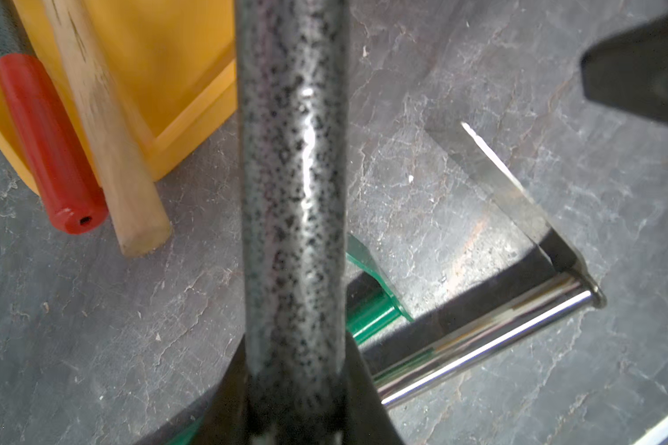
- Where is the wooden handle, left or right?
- Left
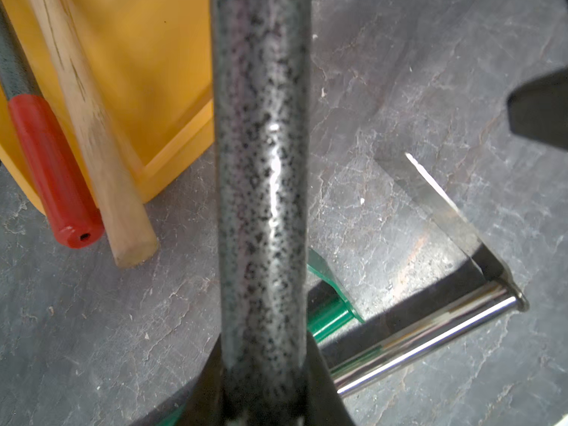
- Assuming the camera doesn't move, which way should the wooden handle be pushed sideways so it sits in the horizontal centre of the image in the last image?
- Right
